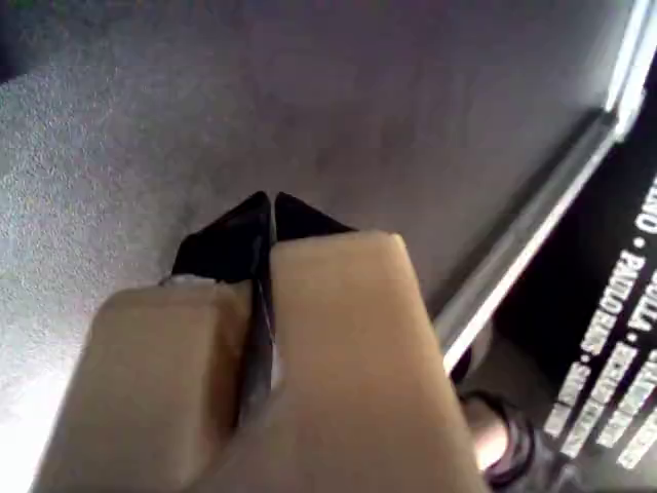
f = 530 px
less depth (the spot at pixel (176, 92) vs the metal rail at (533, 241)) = spot at pixel (176, 92)
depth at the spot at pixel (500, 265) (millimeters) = 480
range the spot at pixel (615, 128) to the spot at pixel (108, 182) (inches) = 18.6
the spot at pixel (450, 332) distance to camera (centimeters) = 47.6
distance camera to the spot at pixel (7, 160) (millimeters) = 177
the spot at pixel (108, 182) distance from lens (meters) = 0.204
